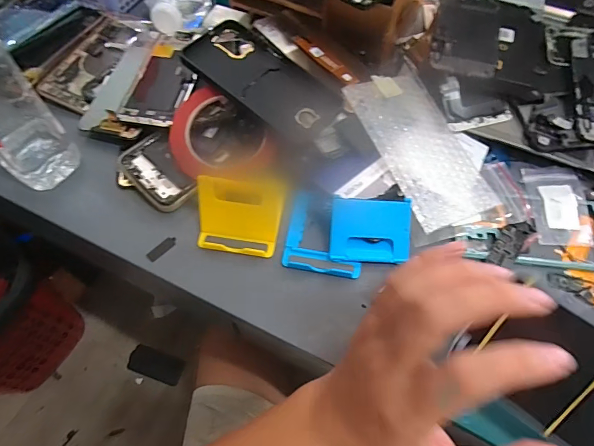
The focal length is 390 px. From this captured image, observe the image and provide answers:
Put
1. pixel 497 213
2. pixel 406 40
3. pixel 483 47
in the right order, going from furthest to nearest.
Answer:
1. pixel 406 40
2. pixel 483 47
3. pixel 497 213

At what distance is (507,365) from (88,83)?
18.97 inches

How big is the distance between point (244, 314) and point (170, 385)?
774mm

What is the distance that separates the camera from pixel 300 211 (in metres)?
0.378

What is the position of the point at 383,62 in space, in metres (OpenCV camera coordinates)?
(0.102, -0.190, 0.464)

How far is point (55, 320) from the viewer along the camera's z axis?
886 mm

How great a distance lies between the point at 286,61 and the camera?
41.7 cm

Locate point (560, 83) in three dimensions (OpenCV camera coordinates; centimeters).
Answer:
(28.9, -15.3, 43.1)

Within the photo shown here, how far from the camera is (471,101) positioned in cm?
41.7

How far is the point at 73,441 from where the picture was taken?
91.1 cm

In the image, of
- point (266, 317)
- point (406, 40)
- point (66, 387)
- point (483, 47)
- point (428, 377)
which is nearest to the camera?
point (428, 377)

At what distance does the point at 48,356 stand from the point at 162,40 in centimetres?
80.7

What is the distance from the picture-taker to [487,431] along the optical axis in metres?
0.279

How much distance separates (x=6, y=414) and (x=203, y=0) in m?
1.021

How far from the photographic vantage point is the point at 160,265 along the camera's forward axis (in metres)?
0.350

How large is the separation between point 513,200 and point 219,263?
28.5 cm

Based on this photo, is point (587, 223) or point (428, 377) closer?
point (428, 377)

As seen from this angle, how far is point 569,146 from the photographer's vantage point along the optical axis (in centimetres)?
39.4

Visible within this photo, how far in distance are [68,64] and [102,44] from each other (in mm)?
48

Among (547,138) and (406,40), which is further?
(406,40)

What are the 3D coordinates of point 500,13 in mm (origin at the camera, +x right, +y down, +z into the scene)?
(238, -245, 459)

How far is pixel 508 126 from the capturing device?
41.7 centimetres

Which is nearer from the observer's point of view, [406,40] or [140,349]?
[406,40]
